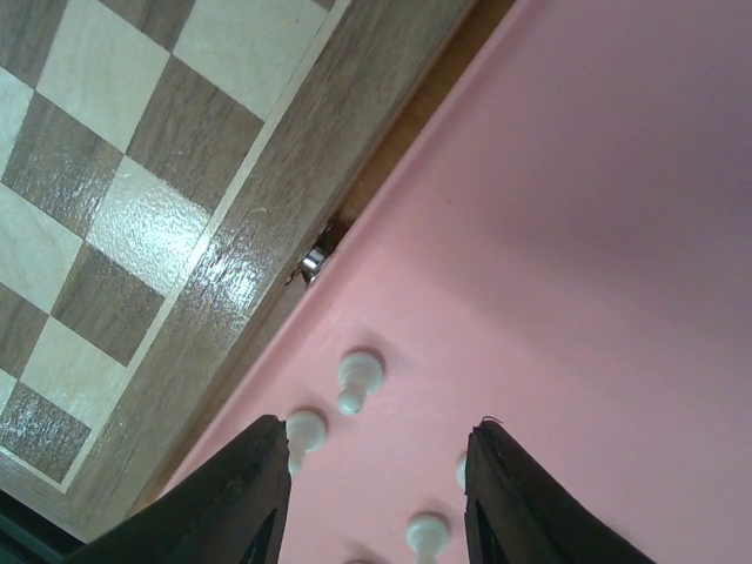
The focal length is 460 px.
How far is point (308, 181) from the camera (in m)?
0.123
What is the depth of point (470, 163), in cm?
13.4
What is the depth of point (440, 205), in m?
0.139
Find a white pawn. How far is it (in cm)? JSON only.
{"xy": [361, 370], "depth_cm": 15.9}
